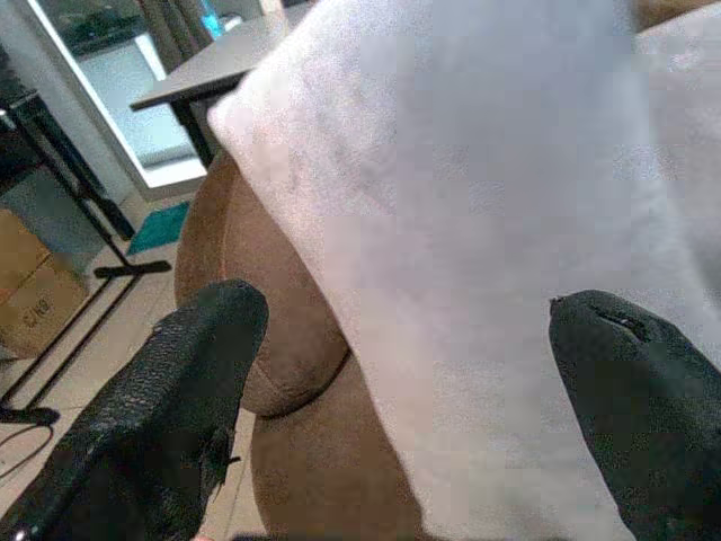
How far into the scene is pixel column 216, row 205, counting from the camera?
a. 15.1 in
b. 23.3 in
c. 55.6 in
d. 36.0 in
b
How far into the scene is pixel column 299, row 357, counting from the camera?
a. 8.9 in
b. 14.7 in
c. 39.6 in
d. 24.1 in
d
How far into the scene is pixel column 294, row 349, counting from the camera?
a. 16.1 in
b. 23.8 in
b
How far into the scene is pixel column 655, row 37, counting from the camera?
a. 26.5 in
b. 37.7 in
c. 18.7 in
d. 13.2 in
c
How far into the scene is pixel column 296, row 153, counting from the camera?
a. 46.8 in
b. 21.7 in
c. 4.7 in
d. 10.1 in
d
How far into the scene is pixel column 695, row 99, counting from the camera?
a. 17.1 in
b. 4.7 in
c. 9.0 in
a
